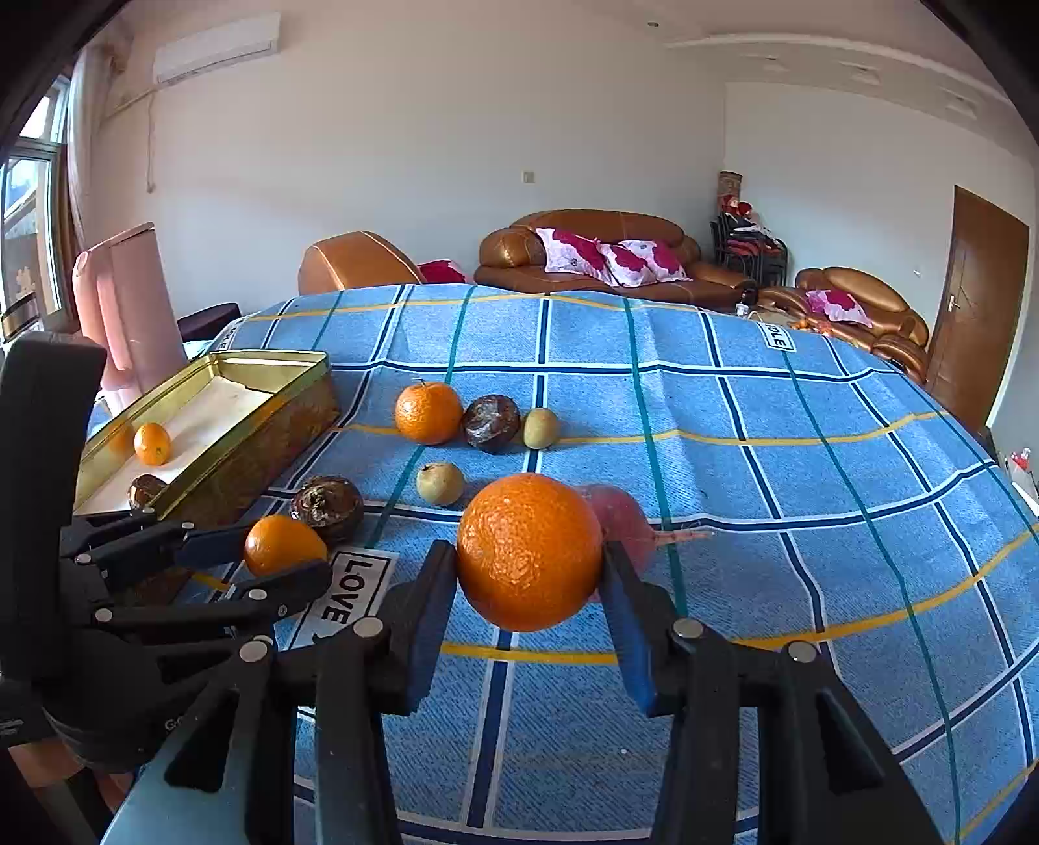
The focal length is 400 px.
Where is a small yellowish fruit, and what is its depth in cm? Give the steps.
Position in the image: (438, 482)
Opposite edges: (415, 484), (463, 484)
Apparent size = 463 - 415 = 48 px
Real size ~ 2.7 cm
Depth = focal length * real size / apparent size = 400 * 2.7 / 48 = 22.5 cm
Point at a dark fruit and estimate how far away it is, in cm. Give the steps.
Position in the image: (492, 418)
Opposite edges: (478, 448), (504, 395)
Apparent size = sqrt((504 - 478)**2 + (448 - 395)**2) = 59 px
Real size ~ 3.9 cm
Depth = focal length * real size / apparent size = 400 * 3.9 / 59 = 26.4 cm
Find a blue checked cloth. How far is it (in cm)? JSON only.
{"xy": [845, 500], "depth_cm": 20.8}
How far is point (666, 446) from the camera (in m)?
0.257
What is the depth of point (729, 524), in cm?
20.5
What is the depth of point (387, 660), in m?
0.070
